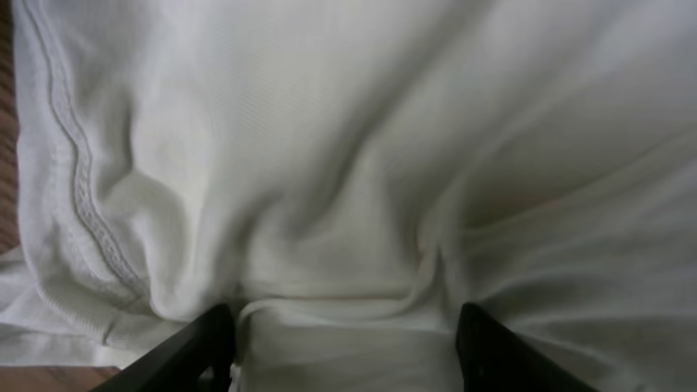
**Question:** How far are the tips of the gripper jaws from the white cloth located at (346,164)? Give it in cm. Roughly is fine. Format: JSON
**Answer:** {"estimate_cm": 4}

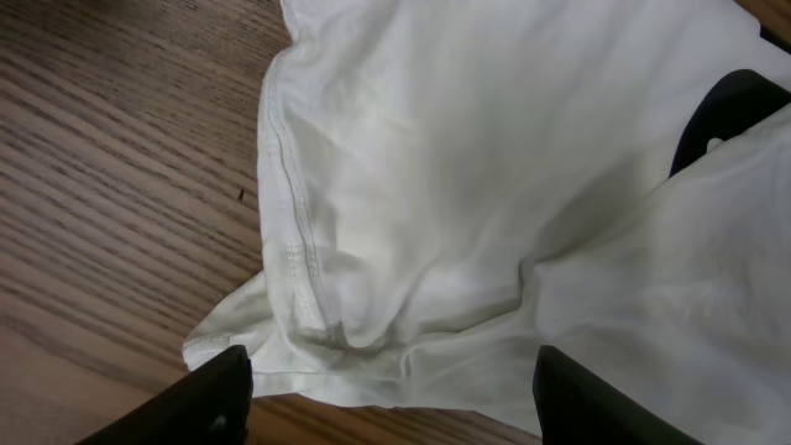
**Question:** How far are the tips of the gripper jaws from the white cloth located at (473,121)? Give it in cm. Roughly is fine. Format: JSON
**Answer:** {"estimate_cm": 9}

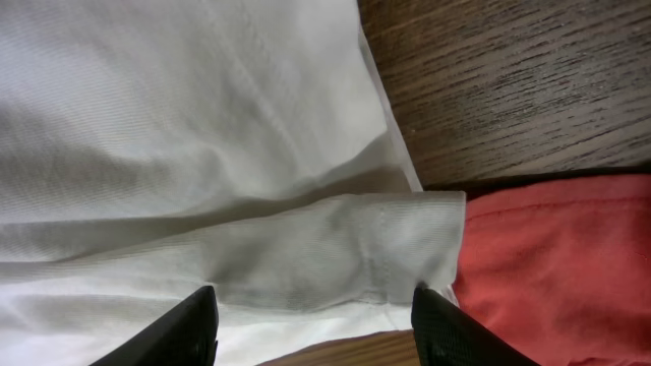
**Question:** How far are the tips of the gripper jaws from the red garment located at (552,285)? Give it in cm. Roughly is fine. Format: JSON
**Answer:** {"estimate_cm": 10}

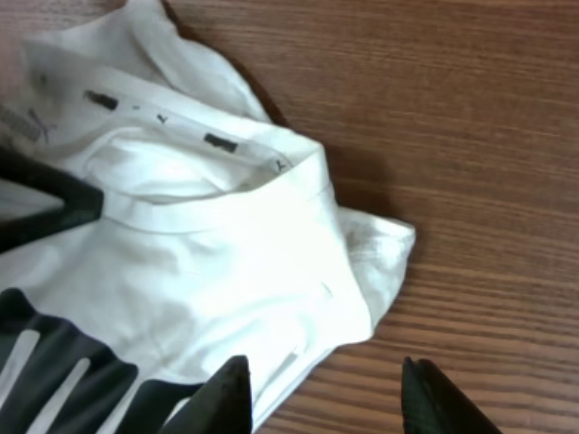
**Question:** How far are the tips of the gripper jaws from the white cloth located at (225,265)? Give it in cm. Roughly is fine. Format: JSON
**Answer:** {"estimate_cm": 13}

